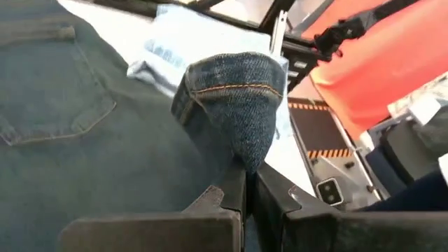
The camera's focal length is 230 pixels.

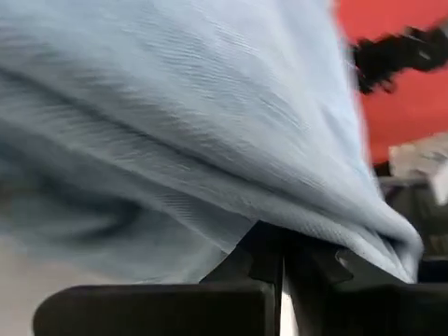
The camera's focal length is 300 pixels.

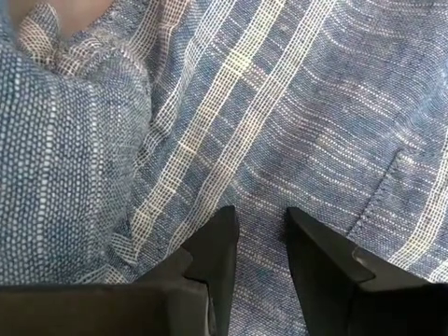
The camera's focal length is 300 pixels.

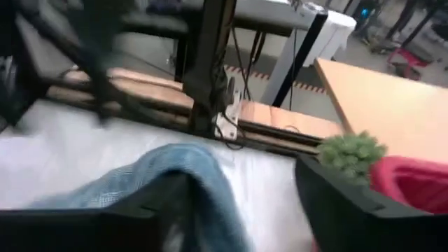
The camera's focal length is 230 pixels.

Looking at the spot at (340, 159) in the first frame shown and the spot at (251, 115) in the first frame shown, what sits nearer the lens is the spot at (251, 115) in the first frame shown.
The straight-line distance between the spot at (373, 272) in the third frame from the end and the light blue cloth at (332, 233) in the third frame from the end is 0.02 m.
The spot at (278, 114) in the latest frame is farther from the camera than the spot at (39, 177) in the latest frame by 0.27 m.
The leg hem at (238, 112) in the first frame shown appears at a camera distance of 0.10 m.
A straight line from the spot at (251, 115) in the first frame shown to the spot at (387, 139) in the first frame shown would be 1.39 m long.
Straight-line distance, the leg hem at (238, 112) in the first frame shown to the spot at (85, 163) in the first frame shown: 0.25 m.
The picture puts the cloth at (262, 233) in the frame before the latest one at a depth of 0.11 m.
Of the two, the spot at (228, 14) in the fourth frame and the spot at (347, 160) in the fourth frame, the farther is the spot at (347, 160) in the fourth frame.
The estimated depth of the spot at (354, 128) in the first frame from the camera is 2.46 m.
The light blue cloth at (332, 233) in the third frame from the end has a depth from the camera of 0.08 m.
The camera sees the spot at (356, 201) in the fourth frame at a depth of 0.06 m.
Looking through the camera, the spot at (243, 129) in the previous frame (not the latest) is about 0.11 m away.
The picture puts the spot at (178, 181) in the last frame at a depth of 0.07 m.
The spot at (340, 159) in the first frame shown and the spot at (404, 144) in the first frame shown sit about 0.90 m from each other.
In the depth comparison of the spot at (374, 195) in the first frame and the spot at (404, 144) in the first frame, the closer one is the spot at (404, 144) in the first frame.
